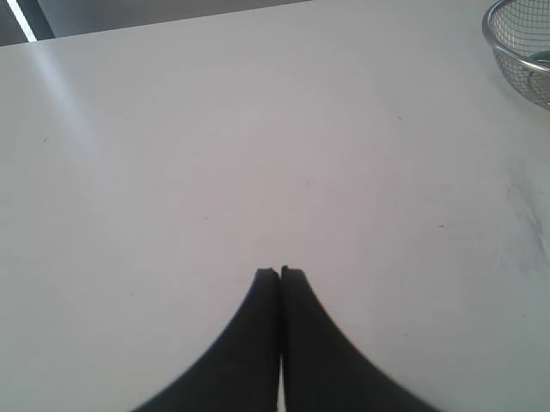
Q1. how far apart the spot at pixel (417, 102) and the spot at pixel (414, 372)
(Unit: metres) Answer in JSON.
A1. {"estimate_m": 0.278}

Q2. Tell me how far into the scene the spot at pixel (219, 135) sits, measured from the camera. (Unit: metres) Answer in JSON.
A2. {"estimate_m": 0.422}

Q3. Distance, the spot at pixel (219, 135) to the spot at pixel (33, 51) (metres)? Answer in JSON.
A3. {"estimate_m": 0.422}

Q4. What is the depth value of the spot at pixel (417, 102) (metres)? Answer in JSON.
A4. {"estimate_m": 0.426}

